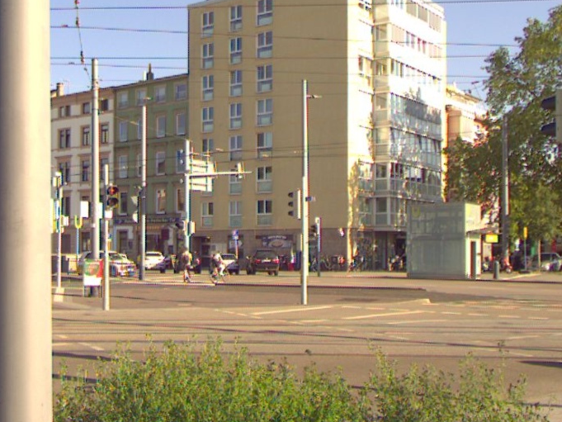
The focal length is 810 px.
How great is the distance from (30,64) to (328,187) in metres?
62.3

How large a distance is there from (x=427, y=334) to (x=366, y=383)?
5.18 metres

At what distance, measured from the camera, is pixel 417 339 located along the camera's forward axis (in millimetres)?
13919

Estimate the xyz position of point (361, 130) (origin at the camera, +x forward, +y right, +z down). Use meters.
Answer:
(68.22, 6.25, -6.29)

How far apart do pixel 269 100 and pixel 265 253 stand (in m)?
17.0

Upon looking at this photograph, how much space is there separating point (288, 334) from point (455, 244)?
119 feet

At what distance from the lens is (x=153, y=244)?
244 ft

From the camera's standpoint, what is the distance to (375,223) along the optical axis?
6877 centimetres

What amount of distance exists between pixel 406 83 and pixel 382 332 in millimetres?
59317

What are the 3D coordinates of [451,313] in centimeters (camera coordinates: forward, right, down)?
(1936, 376, 224)

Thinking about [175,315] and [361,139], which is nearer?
[175,315]

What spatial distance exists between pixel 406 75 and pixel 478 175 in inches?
516

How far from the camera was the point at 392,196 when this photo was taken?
6975 cm

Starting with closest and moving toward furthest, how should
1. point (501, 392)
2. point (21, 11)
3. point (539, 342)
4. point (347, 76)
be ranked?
point (21, 11) < point (501, 392) < point (539, 342) < point (347, 76)

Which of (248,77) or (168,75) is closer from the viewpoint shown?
(248,77)

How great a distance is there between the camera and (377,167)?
7156cm

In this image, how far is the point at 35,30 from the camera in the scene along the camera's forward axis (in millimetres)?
3459

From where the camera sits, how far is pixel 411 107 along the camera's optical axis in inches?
2874

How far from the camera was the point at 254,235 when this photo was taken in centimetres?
6895

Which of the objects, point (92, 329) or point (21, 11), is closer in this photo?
point (21, 11)

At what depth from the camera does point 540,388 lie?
9.59m

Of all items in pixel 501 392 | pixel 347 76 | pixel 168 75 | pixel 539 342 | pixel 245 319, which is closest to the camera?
pixel 501 392

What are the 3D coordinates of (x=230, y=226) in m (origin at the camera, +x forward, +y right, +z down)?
(61.80, -3.93, 1.12)
